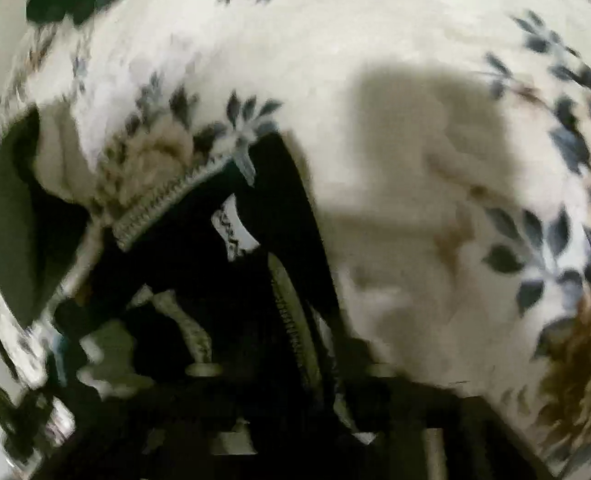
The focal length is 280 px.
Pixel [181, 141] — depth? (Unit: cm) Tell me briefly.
In this image, the depth of pixel [181, 141] is roughly 20.9 cm.
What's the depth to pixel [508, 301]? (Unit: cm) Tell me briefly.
Pixel [508, 301] is at a depth of 13.2 cm.
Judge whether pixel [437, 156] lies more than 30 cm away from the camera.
No.
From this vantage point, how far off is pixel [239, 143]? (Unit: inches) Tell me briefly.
The range from the camera to pixel [239, 143] is 7.5 in.
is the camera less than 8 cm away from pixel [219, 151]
No.
